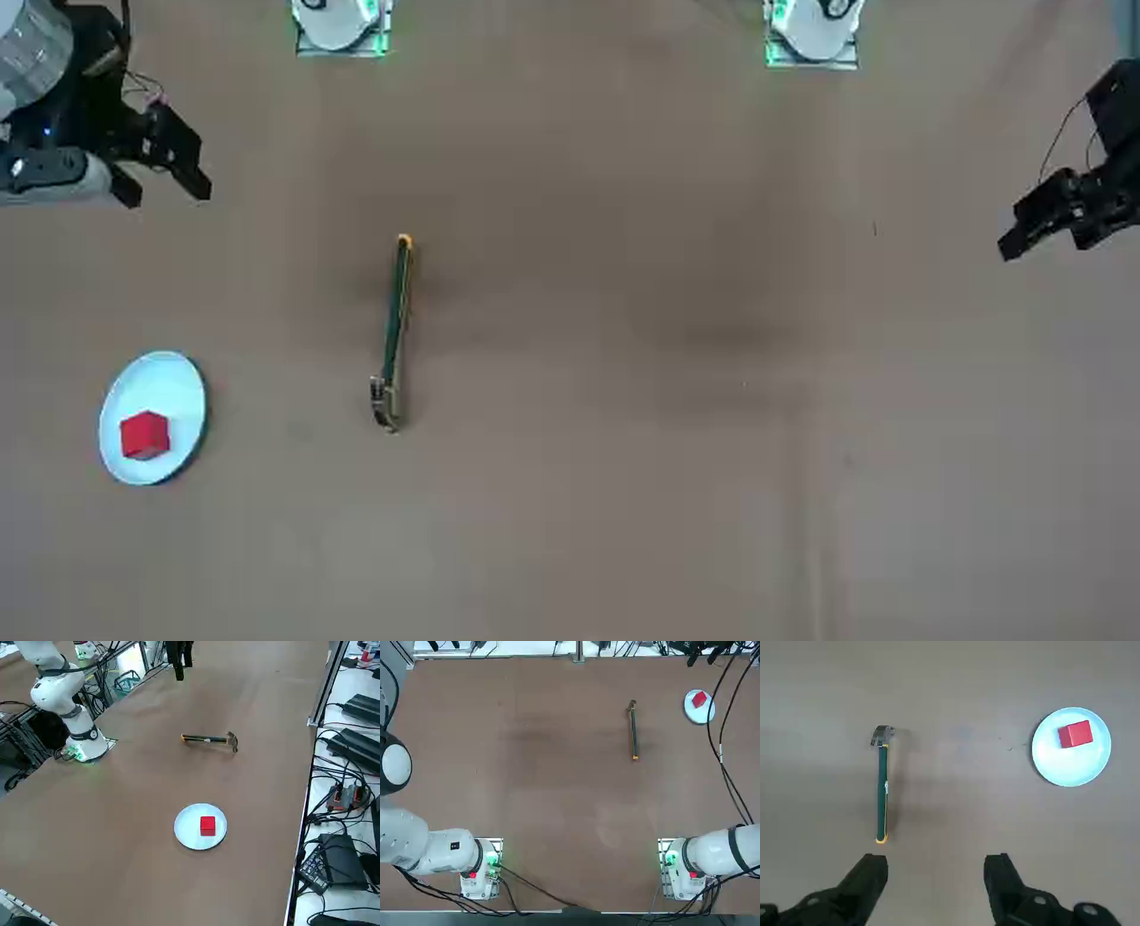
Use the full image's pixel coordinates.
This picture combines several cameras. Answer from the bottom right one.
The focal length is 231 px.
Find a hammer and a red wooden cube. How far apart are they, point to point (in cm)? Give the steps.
Hammer: at (882, 792), depth ≈ 53.0 cm
Red wooden cube: at (1075, 734), depth ≈ 49.7 cm
Offset across the image ≈ 44.9 cm
Depth offset = 53.0 - 49.7 = 3.3 cm
Total distance = √(offset across the image² + depth offset²) = √(44.9² + 3.3²) = 45.0 cm
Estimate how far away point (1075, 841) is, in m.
0.58
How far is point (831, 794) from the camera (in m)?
0.58
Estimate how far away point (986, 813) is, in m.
0.57
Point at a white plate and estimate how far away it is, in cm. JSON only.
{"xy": [1068, 766], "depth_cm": 55.4}
